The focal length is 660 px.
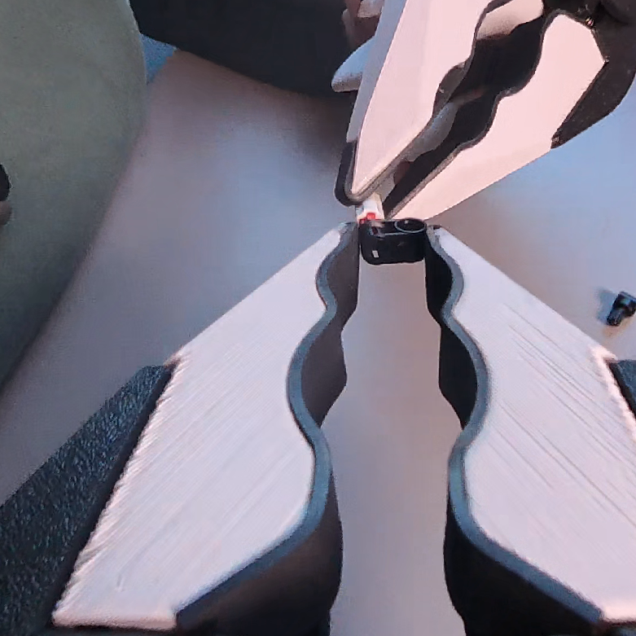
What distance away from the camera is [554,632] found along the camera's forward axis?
64 mm

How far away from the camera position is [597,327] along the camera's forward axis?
0.234m

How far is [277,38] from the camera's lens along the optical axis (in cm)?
34.6

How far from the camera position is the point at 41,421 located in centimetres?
23.4

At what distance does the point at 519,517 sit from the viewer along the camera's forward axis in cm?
7.1

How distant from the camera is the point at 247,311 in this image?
109mm

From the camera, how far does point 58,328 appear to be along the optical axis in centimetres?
26.0

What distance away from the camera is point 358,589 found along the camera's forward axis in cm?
18.8
